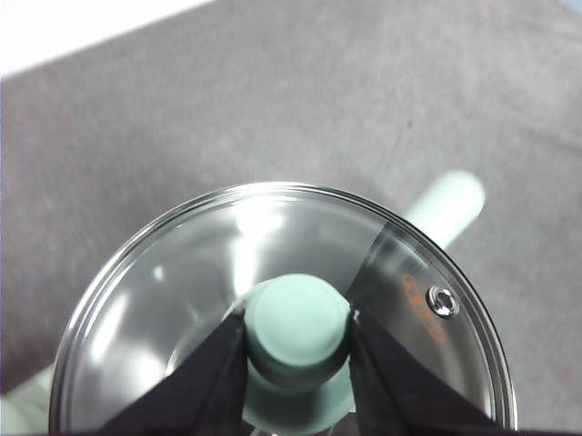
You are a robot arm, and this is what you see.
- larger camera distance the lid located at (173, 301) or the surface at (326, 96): the surface at (326, 96)
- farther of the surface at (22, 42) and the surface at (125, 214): the surface at (22, 42)
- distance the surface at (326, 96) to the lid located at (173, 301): 328 mm
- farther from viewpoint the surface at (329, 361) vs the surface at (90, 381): the surface at (90, 381)
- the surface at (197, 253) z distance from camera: 174 mm
